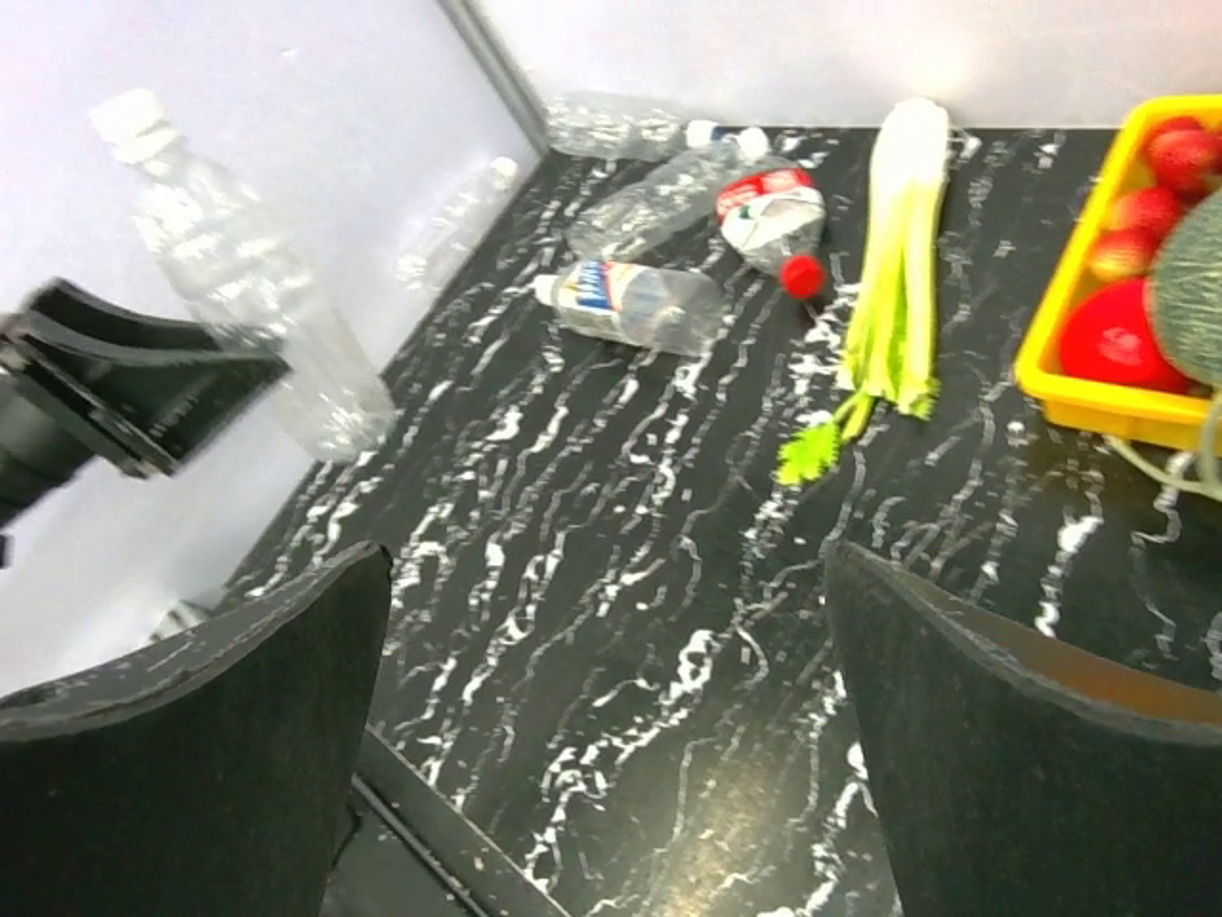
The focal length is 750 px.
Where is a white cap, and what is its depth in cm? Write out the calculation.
Pixel: (134, 119)
Opposite edges: (106, 140), (163, 109)
Size in the image = √((163 − 106)² + (140 − 109)²) = 65 px
Real size ≈ 3.1 cm
Depth = focal length × real size ÷ size in the image = 750 × 3.1 ÷ 65 = 35.8 cm
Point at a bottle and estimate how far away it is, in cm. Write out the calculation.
Pixel: (222, 249)
Opposite edges: (191, 309), (287, 237)
Size in the image = √((287 − 191)² + (309 − 237)²) = 120 px
Real size ≈ 6.4 cm
Depth = focal length × real size ÷ size in the image = 750 × 6.4 ÷ 120 = 40.0 cm
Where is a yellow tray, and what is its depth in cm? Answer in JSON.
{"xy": [1138, 415], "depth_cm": 41.5}
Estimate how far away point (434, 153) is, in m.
0.898
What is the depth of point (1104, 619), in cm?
41.9
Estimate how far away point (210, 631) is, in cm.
9.7
